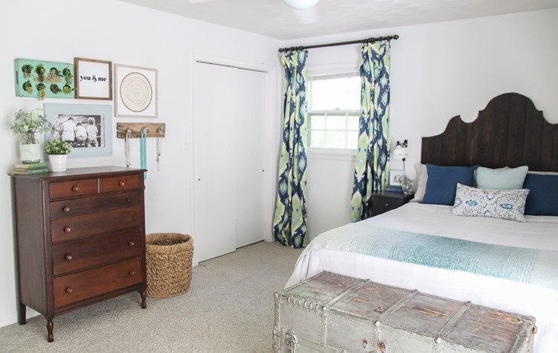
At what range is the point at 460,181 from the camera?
402 cm

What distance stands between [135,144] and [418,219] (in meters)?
2.45

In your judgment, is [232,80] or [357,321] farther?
[232,80]

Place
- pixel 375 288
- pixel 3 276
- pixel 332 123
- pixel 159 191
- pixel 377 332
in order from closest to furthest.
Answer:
pixel 377 332 → pixel 375 288 → pixel 3 276 → pixel 159 191 → pixel 332 123

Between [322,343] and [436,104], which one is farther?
[436,104]

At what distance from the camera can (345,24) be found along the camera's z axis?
4.58 meters

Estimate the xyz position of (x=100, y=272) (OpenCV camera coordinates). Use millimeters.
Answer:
(-1270, 682, 3260)

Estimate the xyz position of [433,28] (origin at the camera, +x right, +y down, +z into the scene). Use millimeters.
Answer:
(1500, -1435, 4441)

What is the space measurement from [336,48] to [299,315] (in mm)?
3486

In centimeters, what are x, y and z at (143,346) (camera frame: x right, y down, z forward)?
(-88, 110, 295)

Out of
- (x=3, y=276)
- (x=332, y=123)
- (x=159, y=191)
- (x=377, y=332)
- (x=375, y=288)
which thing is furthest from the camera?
(x=332, y=123)

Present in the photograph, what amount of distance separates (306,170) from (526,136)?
2259 millimetres

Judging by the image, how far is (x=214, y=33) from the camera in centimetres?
461

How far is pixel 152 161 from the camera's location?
4.14 meters

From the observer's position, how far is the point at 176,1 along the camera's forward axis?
375cm

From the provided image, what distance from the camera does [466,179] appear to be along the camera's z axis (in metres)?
4.02

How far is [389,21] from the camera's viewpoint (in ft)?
14.4

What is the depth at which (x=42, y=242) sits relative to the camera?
2.98 meters

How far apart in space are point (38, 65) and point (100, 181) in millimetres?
957

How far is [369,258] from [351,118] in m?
2.73

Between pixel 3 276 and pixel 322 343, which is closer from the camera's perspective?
pixel 322 343

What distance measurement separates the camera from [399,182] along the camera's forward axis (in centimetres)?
469

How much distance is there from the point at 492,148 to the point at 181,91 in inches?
116
